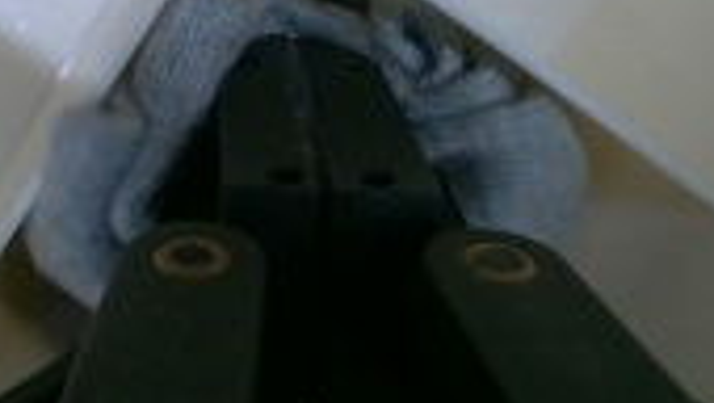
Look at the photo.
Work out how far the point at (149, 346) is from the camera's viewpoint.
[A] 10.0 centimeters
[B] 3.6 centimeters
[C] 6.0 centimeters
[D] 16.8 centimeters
[C] 6.0 centimeters

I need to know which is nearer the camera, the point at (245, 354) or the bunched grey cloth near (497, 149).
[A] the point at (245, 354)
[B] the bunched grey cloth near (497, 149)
[A] the point at (245, 354)

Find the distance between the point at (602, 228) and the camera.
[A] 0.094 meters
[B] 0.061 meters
[A] 0.094 meters

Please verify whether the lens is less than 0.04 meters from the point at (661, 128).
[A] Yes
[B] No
[B] No

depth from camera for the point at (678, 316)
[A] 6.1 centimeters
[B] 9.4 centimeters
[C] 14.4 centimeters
[B] 9.4 centimeters

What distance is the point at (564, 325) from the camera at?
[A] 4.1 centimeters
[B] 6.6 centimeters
[B] 6.6 centimeters

